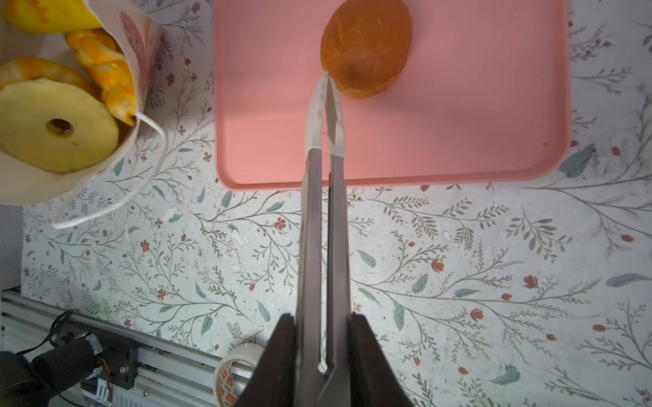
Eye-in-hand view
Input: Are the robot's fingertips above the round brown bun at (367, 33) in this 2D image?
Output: No
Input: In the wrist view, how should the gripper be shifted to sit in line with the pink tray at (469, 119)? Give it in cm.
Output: Right 15.0 centimeters / up 5.1 centimeters
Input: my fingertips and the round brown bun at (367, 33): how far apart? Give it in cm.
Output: 23.2 centimeters
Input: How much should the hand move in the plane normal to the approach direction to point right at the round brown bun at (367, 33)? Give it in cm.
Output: Right 4.4 centimeters / up 12.1 centimeters
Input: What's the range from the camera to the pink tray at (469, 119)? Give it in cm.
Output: 23.0 centimeters
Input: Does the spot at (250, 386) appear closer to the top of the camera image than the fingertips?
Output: No
